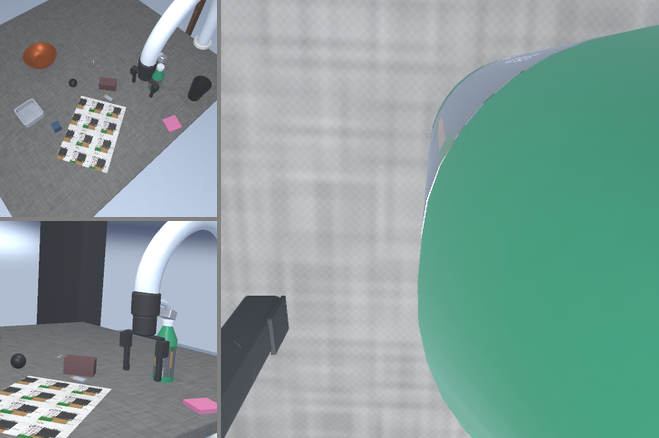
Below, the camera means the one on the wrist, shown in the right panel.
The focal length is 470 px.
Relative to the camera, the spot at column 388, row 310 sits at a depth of 6.6 in.
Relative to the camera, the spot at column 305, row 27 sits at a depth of 5.5 in.
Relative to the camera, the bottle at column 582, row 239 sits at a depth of 1.2 in.
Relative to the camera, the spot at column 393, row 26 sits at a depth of 5.5 in.
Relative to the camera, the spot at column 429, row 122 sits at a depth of 5.9 in.
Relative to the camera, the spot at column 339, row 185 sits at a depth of 6.1 in.
